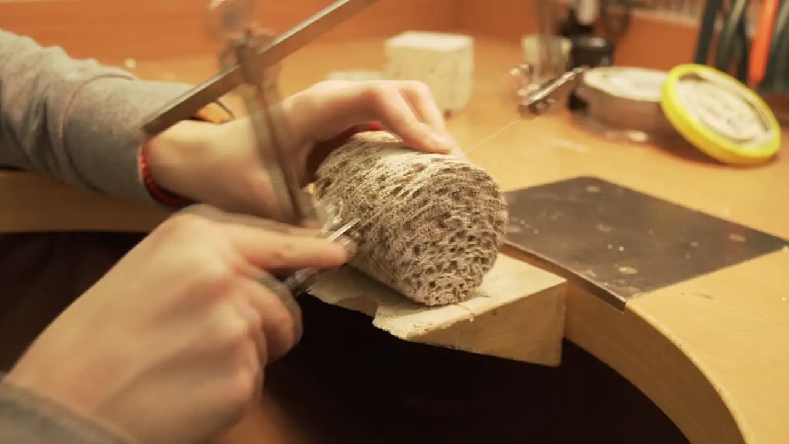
### What's the cylindrical container at pixel column 416, row 216's width?
6.7 cm.

### What length does the white foam block at pixel column 434, row 65 have?
6.5 cm.

